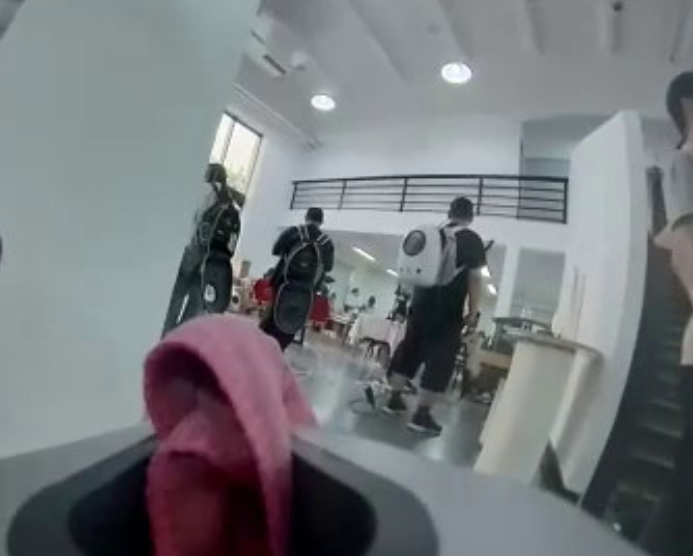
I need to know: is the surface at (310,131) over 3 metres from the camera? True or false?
true
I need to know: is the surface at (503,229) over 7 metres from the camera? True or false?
false
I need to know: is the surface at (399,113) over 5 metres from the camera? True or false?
true
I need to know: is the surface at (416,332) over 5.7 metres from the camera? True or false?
false
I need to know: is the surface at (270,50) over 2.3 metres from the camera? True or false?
true
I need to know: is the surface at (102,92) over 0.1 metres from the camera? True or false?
true
